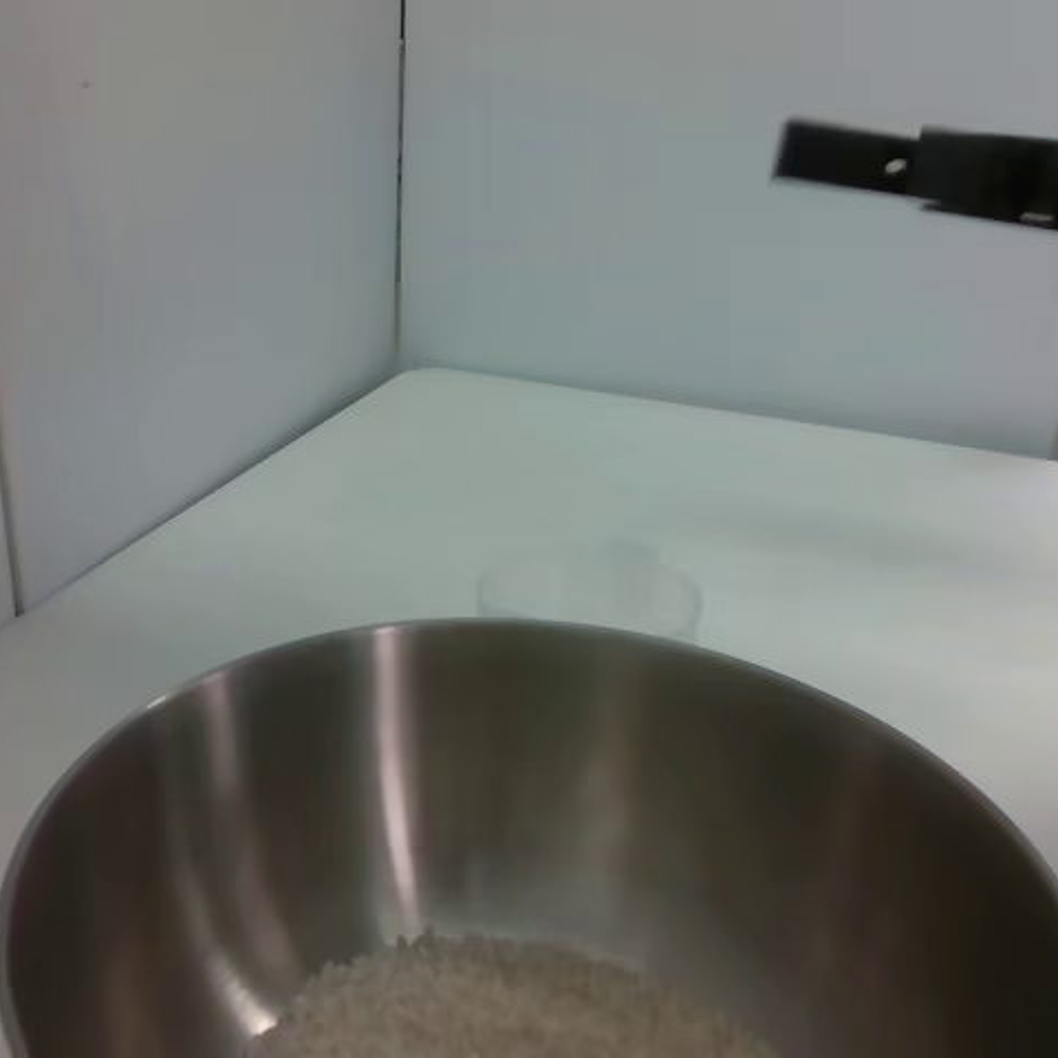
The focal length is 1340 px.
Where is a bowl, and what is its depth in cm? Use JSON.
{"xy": [400, 816], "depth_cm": 39.1}
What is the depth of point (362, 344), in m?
0.840
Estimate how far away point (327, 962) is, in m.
0.376
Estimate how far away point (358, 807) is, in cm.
38.6
